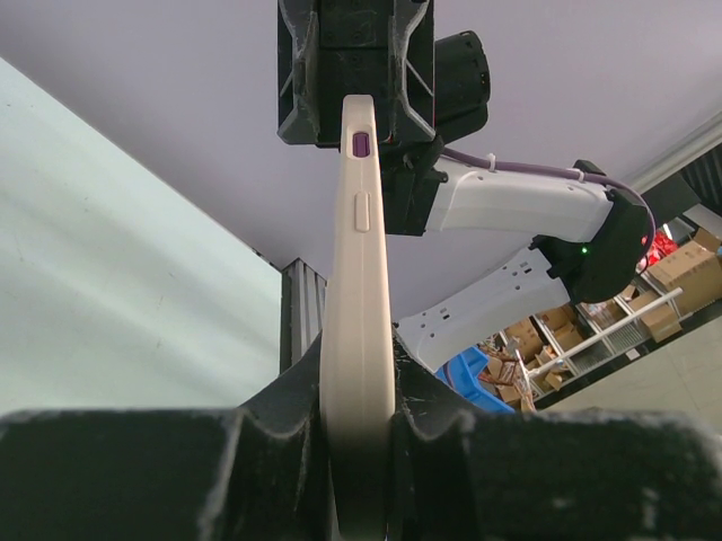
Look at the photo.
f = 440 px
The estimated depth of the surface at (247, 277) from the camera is 643 mm.
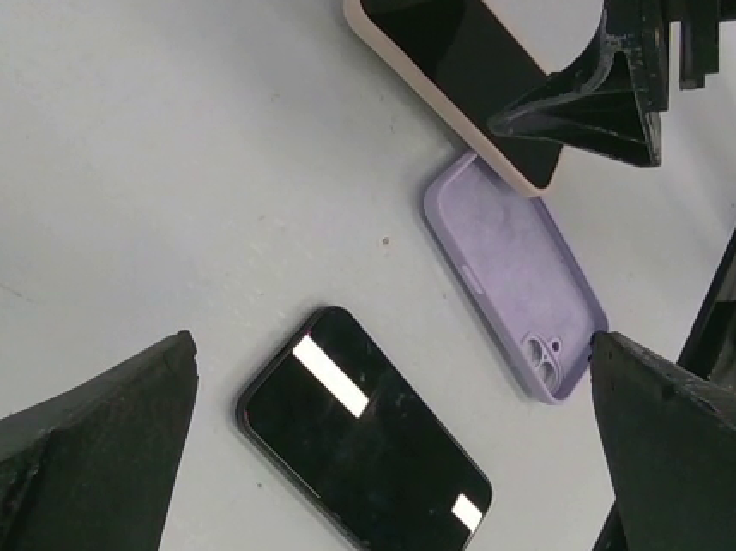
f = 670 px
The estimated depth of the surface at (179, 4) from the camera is 274 mm.
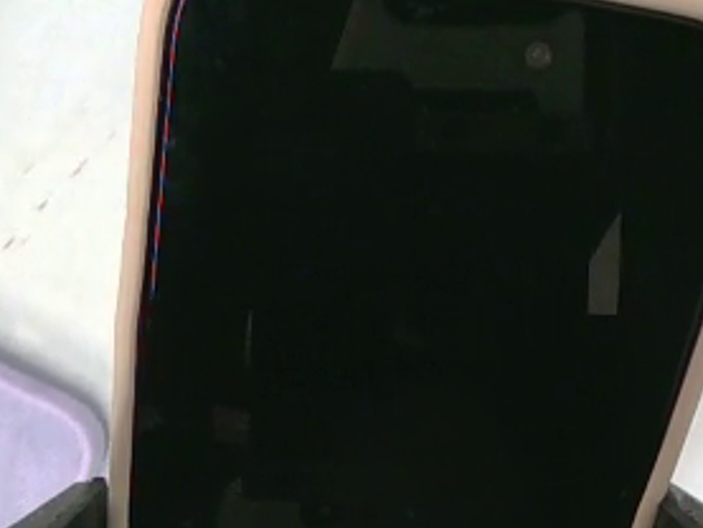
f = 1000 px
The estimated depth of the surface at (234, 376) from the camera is 130 mm.
